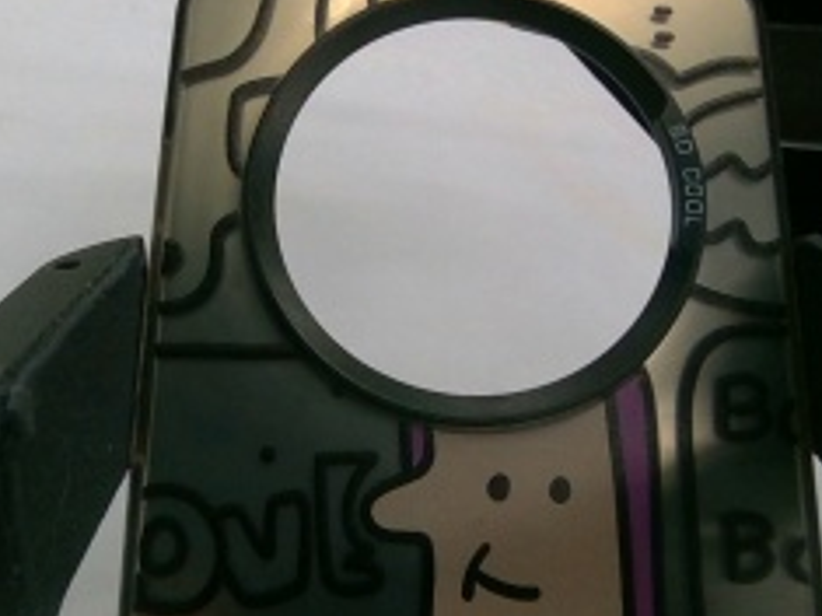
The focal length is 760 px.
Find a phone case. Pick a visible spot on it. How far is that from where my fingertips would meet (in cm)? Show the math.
Where the fingertips would meet: at (452, 283), depth: about 11.2 cm
Phone case: at (397, 533), depth: about 7.8 cm
Forward = object depth - fingertip depth = 7.8 - 11.2 = -3.4 cm
Right of the fingertips: about -0.9 cm
Down from the fingertips: about 2.5 cm
Straight-line distance = sqrt(forward^2 + right^2 + down^2) = sqrt((-3.4)^2 + (-0.9)^2 + 2.5^2) = 4.3 cm
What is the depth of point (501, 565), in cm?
7.7
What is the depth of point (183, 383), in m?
0.082
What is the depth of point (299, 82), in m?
0.090
